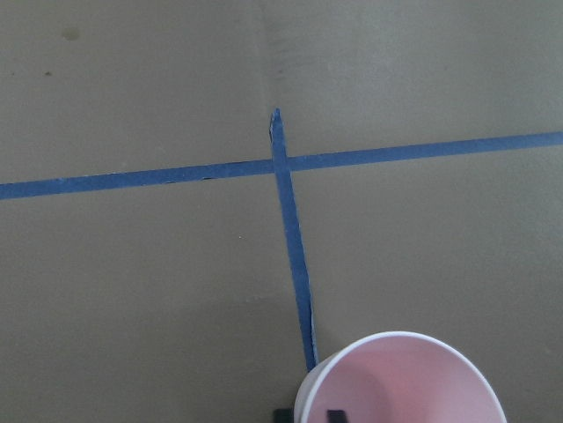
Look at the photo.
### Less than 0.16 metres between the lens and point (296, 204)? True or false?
False.

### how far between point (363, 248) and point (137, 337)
0.140 metres.

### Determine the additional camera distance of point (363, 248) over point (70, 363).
0.036 metres.

